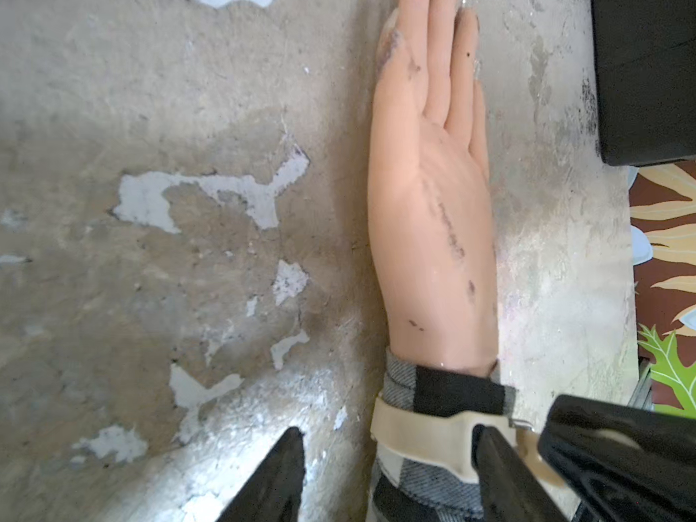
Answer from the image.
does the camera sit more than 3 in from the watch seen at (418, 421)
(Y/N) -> Y.
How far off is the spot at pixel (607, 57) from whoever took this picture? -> That's 0.337 m.
